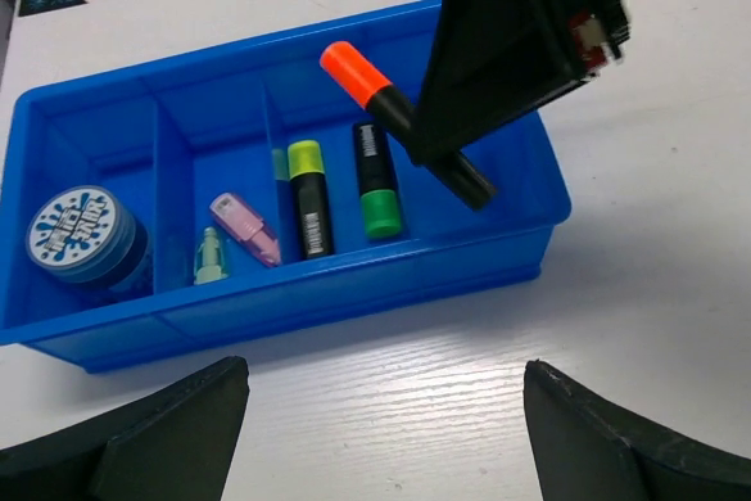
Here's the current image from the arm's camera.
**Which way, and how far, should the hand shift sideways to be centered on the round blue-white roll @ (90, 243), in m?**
left: 0.192 m

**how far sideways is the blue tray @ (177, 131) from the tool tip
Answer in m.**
left: 0.175 m

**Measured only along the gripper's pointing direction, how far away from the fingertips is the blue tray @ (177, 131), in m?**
0.283 m

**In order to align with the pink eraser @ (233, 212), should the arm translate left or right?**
left

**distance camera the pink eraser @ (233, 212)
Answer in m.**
0.381 m

